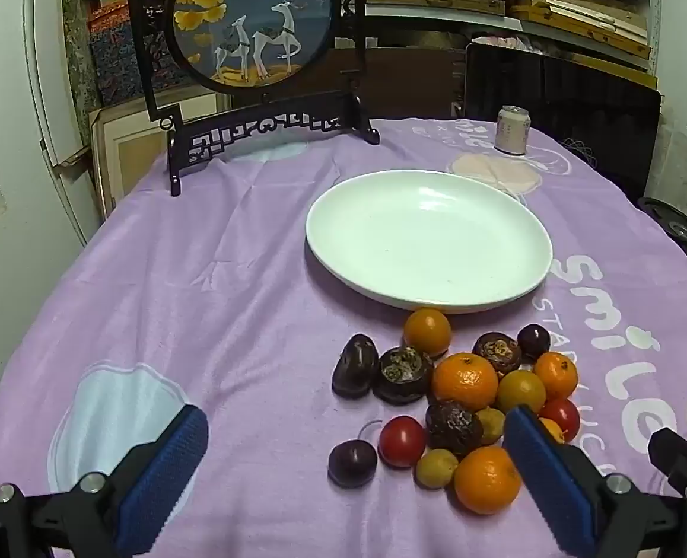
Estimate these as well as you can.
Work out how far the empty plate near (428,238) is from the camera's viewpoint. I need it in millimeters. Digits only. 392
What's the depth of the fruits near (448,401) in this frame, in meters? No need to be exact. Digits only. 0.21
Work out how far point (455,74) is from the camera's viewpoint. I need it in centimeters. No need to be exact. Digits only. 118
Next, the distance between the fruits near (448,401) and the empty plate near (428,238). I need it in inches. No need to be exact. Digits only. 9
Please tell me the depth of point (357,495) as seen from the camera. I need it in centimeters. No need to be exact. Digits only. 19
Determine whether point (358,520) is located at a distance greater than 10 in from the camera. no
